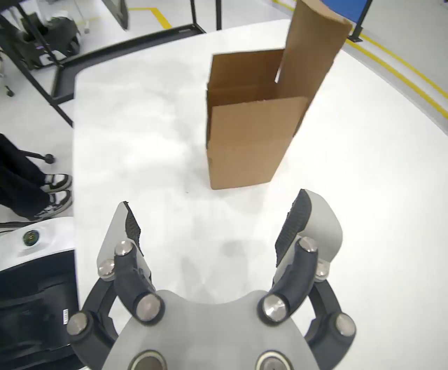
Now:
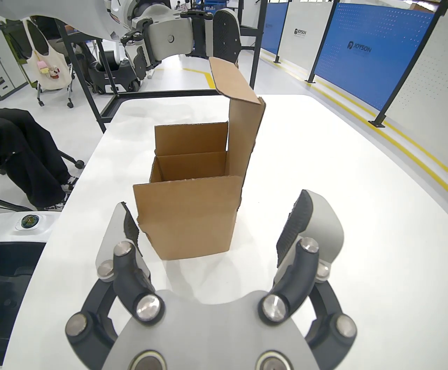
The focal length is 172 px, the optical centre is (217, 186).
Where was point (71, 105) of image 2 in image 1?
[11, 94]
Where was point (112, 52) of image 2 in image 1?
[34, 14]
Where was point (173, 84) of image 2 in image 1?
[121, 33]
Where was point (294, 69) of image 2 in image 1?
out of view
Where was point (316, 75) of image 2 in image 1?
out of view
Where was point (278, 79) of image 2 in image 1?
[241, 1]
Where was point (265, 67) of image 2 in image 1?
out of view
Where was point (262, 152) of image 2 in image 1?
hidden
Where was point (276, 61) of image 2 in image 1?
out of view
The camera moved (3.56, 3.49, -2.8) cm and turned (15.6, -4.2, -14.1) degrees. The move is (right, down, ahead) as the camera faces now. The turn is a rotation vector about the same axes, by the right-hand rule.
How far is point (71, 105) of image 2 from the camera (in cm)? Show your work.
Same point in image 1: (11, 94)
Lens distortion: too large to triangulate
Depth by eye ~ 184.4 cm
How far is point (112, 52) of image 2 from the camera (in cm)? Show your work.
Same point in image 1: (34, 14)
Lens distortion: too large to triangulate
Depth by eye ~ 194.3 cm
